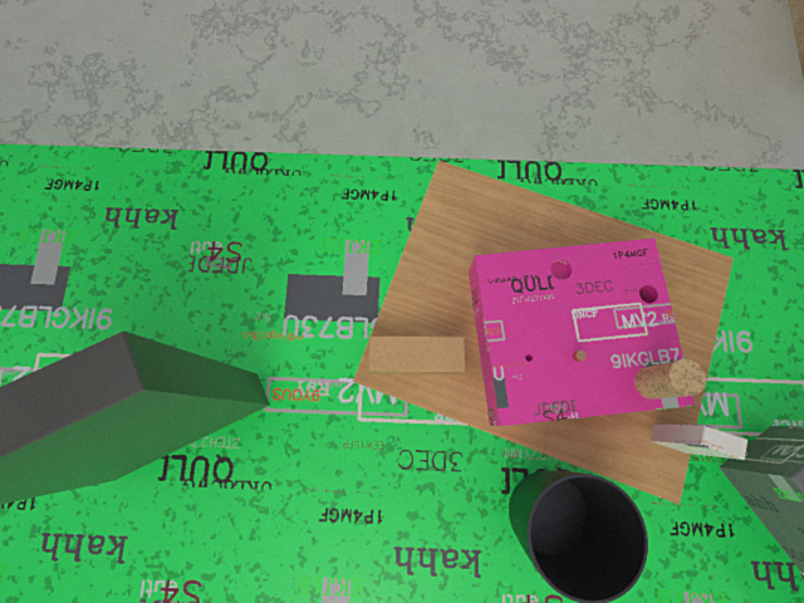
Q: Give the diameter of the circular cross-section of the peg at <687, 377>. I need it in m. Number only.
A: 0.022
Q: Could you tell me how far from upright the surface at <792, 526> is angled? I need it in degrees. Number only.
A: 0
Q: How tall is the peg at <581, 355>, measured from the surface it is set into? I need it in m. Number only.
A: 0.008
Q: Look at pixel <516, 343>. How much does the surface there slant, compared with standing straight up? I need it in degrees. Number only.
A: 90
